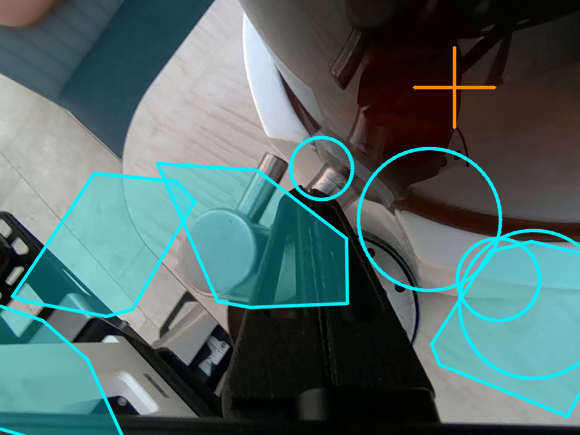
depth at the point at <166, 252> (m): 0.42
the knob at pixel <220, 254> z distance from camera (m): 0.12
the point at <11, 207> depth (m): 1.65
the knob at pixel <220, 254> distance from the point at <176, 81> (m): 0.40
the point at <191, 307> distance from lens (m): 1.01
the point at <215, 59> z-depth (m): 0.45
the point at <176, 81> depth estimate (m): 0.46
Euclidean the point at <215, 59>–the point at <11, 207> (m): 1.67
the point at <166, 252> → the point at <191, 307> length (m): 0.63
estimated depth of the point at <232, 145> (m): 0.42
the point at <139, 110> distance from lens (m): 0.47
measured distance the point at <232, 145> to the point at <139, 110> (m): 0.15
